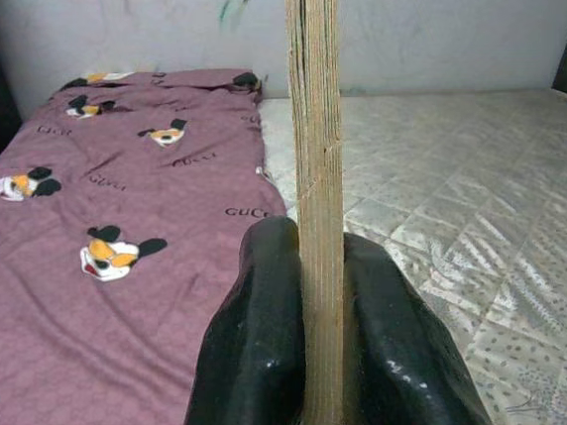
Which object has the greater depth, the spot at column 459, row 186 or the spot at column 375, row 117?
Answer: The spot at column 375, row 117
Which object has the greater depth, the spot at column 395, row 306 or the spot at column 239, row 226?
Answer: The spot at column 239, row 226
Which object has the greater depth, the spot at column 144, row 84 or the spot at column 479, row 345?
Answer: The spot at column 144, row 84
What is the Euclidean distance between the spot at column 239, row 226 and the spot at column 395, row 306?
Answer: 631 millimeters
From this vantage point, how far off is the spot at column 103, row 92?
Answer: 1175 millimeters
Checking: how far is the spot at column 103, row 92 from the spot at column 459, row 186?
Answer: 992 millimeters
